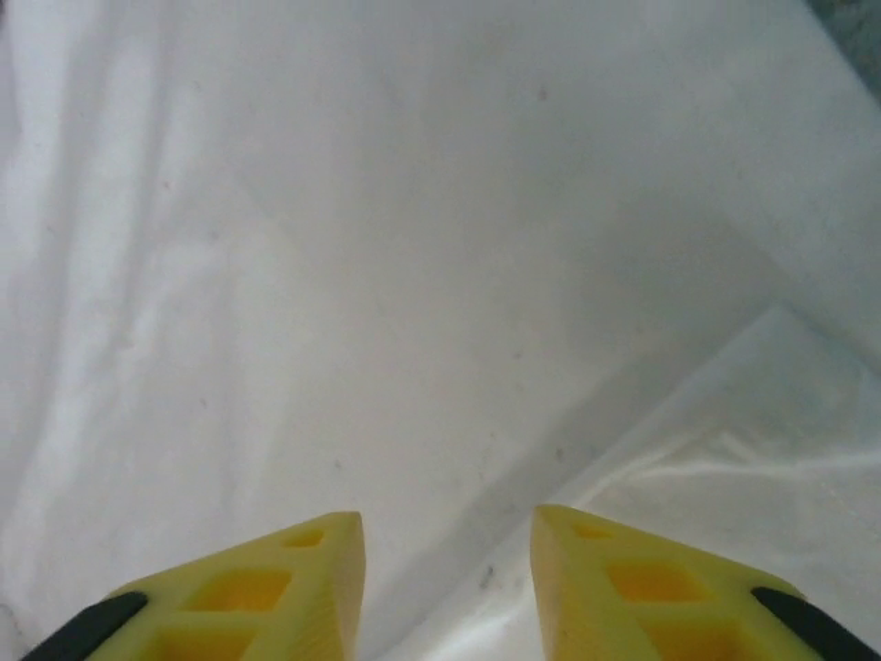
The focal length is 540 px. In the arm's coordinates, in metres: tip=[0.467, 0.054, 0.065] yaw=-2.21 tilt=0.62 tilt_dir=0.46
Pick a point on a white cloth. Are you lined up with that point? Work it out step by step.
White cloth: pixel (380, 258)
Where the gripper would land if it went straight down: (549, 444)
Error right in the picture: about -0.048 m
Error up in the picture: about 0.045 m
Picture right, in the arm's axes = (cos(yaw), sin(yaw)) = (cos(-2.21), sin(-2.21)) = (-0.597, -0.803)
Picture up, in the arm's axes = (-sin(yaw), cos(yaw)) = (0.803, -0.597)
Move = error right * picture right + error up * picture up = -0.048 * (-0.597, -0.803) + 0.045 * (0.803, -0.597) = (0.065, 0.012) m
Target = tip + move = (0.467, 0.054) + (0.065, 0.012) = (0.532, 0.066) m
Distance to move = sqrt(0.065^2 + 0.012^2) = 0.066 m
Lined up (within 0.02 m)? 0.066 >= 0.02, so no
